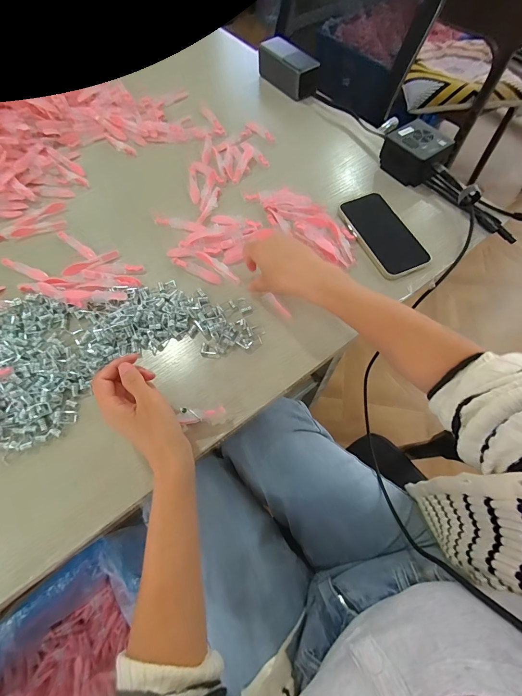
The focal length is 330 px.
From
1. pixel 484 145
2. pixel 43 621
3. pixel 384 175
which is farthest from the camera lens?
pixel 484 145

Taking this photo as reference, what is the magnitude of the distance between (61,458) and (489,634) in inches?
15.28

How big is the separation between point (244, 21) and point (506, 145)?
5.570 feet

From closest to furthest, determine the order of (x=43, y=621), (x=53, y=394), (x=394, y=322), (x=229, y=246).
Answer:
(x=394, y=322), (x=53, y=394), (x=229, y=246), (x=43, y=621)

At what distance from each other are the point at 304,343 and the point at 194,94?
1.865 feet

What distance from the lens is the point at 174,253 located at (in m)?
0.460

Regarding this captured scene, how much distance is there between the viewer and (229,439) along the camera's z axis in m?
0.414

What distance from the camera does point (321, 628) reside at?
14.46 inches

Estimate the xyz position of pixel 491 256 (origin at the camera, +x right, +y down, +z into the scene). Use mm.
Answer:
(931, -370, 1318)

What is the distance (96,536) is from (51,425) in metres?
0.128

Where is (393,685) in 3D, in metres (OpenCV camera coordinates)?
(0.082, 0.209, 0.202)

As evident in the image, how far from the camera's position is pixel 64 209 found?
0.502 metres

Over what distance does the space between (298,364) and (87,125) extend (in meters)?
0.569

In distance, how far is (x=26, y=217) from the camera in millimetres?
490

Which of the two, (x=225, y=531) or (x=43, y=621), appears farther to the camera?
(x=43, y=621)

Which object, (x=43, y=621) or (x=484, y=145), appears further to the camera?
(x=484, y=145)

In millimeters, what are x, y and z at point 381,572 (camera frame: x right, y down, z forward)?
(146, 272, 395)

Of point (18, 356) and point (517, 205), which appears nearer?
point (18, 356)

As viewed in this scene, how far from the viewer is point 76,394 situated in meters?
0.376

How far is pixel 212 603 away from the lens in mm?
384

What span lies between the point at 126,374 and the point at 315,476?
262 millimetres

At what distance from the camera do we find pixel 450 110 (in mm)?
1078

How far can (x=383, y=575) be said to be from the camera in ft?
1.279
